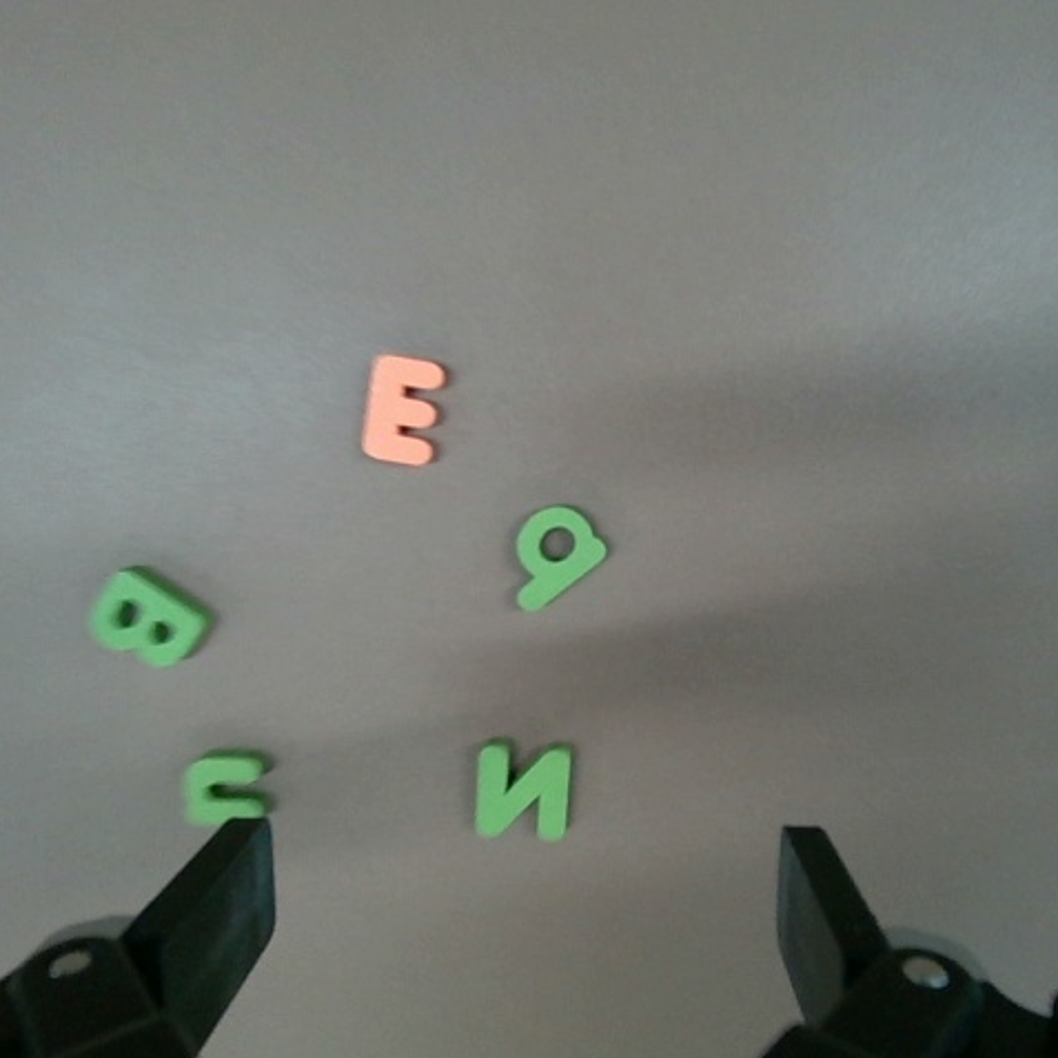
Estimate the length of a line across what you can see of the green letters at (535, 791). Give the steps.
Physical size: about 3.1 cm
Opposite edges: (476, 788), (569, 794)
Size in the image = sqrt((569 - 476)^2 + (794 - 788)^2) = 93 px
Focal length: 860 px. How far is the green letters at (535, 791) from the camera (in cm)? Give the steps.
Depth = focal length * physical size / size in the image = 860 * 3.1 / 93 = 28.7 cm
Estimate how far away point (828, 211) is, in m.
0.261
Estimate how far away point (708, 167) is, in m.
0.258
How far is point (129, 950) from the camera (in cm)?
11.3
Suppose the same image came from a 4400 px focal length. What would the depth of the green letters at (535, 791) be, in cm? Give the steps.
Depth = focal length * physical size / size in the image = 4400 * 3.1 / 93 = 146.7 cm
